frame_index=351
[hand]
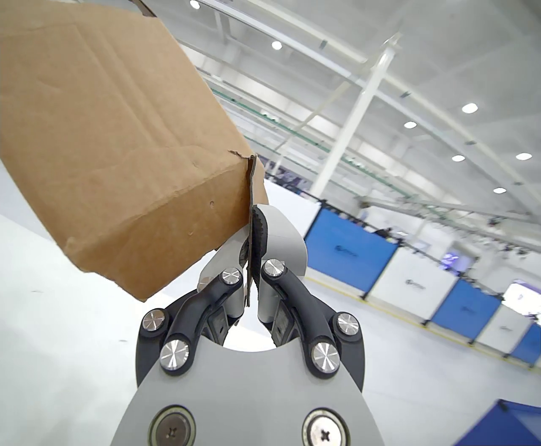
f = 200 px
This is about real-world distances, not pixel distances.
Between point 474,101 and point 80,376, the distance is 5.18m.
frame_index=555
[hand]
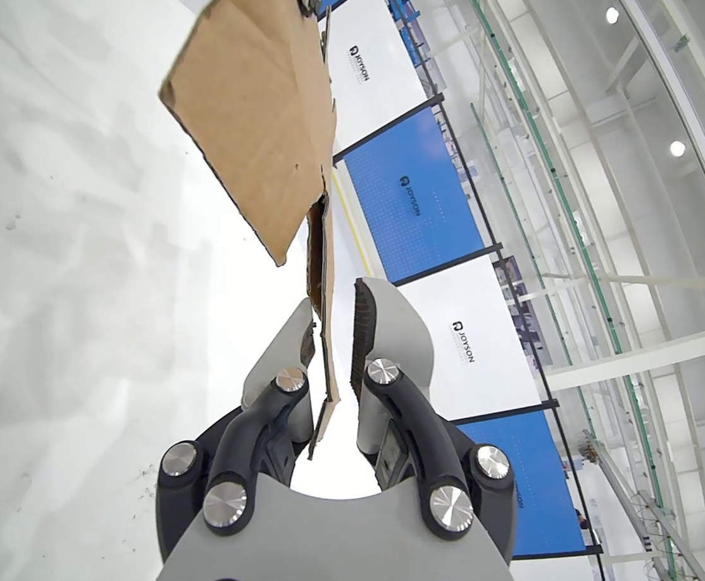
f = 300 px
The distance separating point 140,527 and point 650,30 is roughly 4.33m.
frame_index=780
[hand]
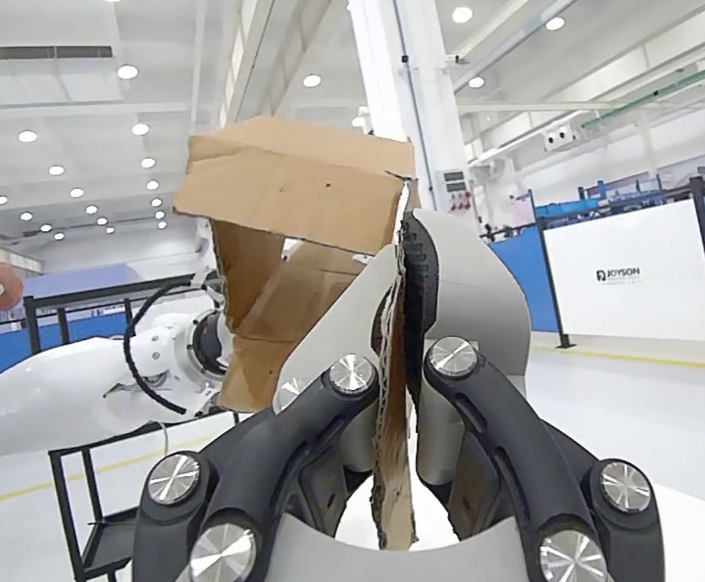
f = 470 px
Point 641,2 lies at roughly 4.13m from the camera.
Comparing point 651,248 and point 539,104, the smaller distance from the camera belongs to point 651,248.
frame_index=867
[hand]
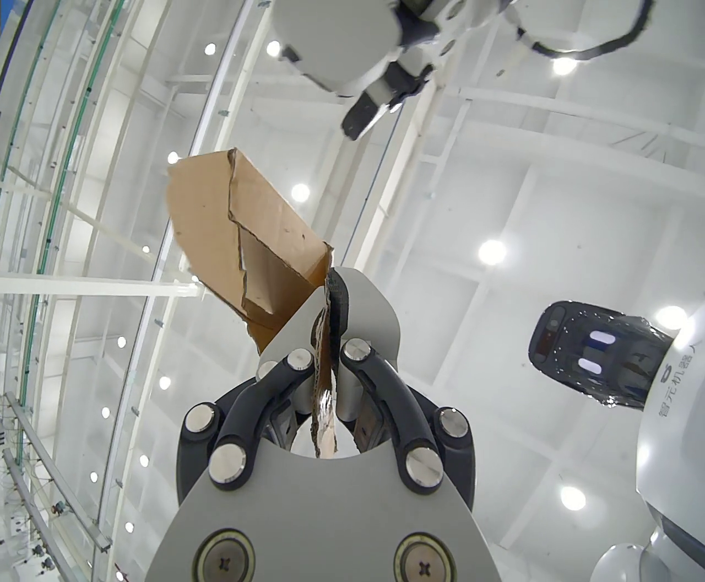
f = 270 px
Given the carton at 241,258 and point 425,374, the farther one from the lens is point 425,374.
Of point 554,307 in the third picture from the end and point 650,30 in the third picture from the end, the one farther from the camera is point 554,307 in the third picture from the end.
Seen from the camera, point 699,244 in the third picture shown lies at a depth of 2.68m.
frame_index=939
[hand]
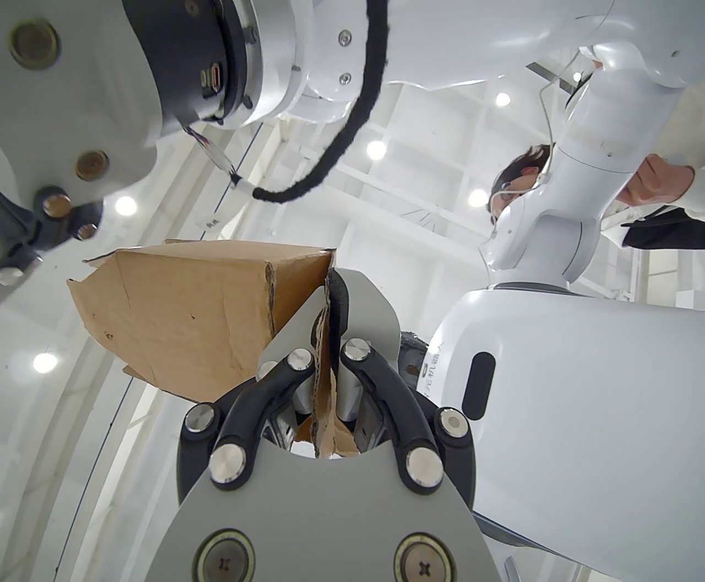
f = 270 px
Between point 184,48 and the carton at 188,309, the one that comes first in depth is point 184,48.
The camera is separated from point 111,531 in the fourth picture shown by 4.49m.
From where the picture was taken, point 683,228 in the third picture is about 2.75m away.
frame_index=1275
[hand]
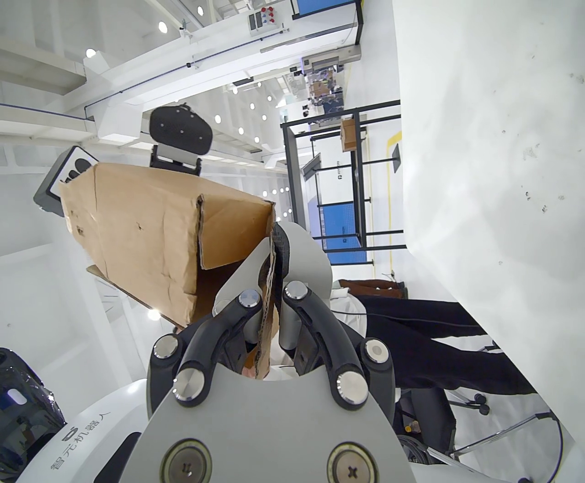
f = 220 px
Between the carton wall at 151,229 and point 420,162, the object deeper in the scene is point 420,162.
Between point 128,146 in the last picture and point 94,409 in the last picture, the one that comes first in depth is point 94,409 in the last picture.
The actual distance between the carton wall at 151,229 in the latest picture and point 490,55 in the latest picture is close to 0.33m.
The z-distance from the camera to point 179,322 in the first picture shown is 0.07m.
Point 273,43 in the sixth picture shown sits 2.92m from the camera.
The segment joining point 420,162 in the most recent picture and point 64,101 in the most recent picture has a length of 4.32m.
